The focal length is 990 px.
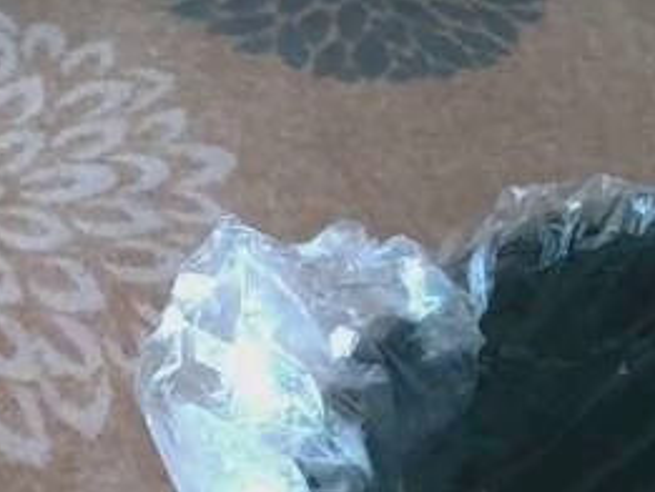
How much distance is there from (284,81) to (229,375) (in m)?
0.633

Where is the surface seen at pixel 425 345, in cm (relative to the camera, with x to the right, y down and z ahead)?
(1.9, 2.0, 19.9)

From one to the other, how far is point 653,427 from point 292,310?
0.102 metres

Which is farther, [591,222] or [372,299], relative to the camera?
[591,222]

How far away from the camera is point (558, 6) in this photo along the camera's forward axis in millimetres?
937

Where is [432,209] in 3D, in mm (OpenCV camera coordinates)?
(74, -24, 732)

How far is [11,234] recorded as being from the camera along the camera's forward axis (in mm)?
646

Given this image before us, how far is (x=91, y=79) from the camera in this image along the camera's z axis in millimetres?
765

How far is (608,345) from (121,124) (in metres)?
0.558

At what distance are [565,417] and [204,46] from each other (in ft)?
2.074

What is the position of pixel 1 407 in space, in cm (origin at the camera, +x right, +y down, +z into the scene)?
(-19.0, 9.4, 55.6)

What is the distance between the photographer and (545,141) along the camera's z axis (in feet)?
2.638

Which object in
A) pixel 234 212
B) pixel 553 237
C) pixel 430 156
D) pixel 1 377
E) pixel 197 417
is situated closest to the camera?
pixel 197 417

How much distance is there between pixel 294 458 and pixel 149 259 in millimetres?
492

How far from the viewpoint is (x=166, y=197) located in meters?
0.694

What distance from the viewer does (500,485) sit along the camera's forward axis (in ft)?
0.770

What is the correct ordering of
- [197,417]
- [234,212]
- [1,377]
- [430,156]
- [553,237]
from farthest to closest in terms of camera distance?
[430,156]
[234,212]
[1,377]
[553,237]
[197,417]

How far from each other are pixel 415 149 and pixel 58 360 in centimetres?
32.7

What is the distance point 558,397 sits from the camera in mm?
232

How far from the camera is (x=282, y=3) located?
87.1cm

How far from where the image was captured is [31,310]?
1.991ft

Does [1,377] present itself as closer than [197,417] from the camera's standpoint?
No

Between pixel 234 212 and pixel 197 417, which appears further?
pixel 234 212
